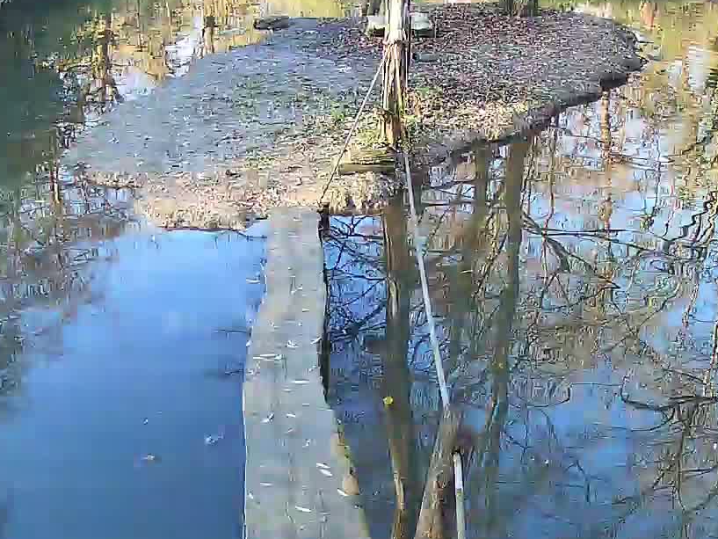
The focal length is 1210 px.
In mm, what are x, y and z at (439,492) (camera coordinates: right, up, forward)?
(322, -886, 4784)

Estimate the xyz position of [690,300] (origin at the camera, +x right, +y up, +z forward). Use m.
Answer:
(2.58, -0.24, 9.29)

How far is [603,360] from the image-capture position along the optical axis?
832 centimetres

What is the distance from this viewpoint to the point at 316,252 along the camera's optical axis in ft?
30.4

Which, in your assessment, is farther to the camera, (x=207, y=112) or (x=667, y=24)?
(x=667, y=24)

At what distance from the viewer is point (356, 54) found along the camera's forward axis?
55.2ft

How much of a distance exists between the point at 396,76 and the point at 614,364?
13.2 feet

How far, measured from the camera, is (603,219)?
11278mm

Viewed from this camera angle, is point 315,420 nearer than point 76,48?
Yes

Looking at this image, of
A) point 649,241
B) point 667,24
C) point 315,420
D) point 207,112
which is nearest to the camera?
point 315,420

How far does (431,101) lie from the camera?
1425cm

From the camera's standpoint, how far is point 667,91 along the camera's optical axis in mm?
16347

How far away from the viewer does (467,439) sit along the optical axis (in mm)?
5895

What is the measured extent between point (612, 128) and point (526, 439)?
7959 mm

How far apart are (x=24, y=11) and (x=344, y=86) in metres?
10.6

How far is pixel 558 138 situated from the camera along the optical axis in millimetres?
14063

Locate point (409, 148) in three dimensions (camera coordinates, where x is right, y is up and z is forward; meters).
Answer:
(0.52, 1.23, 12.32)

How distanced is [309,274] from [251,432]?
2407 millimetres

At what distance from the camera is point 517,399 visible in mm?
7745

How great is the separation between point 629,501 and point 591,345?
6.81 feet

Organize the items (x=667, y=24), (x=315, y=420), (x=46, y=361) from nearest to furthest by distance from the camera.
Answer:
(x=315, y=420) < (x=46, y=361) < (x=667, y=24)

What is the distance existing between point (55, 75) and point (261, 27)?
390 centimetres
